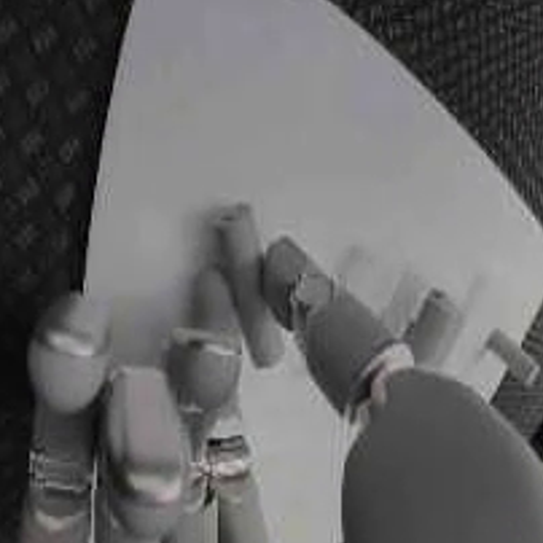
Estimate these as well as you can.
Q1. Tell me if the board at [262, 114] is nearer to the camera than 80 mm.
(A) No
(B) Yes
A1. (A) No

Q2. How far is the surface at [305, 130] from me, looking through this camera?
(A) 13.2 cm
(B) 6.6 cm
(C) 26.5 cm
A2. (A) 13.2 cm

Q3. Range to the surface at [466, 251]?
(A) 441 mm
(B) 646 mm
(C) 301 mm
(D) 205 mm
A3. (D) 205 mm

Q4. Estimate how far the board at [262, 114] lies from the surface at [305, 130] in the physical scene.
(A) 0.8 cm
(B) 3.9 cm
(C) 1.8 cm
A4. (C) 1.8 cm

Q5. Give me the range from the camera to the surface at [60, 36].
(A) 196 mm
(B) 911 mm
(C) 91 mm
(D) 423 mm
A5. (C) 91 mm

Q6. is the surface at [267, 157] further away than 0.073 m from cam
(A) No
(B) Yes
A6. (B) Yes

